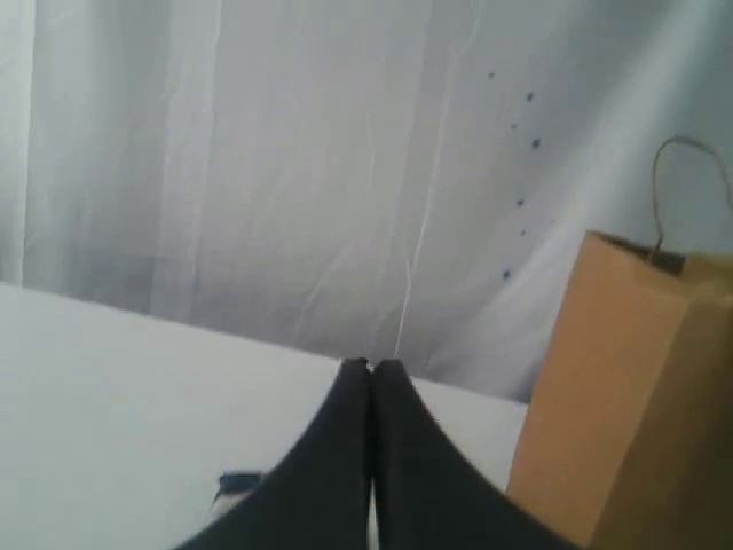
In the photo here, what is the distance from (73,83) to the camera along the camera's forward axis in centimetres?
78.1

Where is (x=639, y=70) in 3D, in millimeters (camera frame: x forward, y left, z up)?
(734, -354, 231)

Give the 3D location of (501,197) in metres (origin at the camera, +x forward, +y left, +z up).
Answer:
(0.796, -0.192, 0.073)

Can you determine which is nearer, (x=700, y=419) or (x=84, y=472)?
(x=700, y=419)

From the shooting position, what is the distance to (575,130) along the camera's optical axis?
0.764 m

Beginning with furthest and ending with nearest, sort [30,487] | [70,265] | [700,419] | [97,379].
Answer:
[70,265]
[97,379]
[30,487]
[700,419]

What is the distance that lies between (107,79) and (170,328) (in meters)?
0.351

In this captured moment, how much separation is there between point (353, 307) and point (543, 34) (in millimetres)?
455

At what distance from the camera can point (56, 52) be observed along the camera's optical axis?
30.38 inches

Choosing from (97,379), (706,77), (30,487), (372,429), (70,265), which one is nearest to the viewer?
(372,429)

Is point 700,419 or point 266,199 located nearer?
point 700,419

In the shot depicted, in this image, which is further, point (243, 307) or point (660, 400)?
point (243, 307)

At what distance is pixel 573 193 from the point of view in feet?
2.579

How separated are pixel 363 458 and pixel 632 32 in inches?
31.28

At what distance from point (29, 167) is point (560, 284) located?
779 millimetres

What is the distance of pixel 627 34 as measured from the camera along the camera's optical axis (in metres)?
0.729

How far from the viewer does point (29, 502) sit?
0.407 meters

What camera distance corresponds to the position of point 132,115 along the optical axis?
0.787 metres

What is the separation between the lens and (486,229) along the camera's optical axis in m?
0.808

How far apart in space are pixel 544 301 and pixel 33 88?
778 millimetres

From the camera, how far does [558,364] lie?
0.405m

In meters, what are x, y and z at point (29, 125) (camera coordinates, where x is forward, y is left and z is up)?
(0.797, 0.469, 0.173)

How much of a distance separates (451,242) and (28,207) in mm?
617
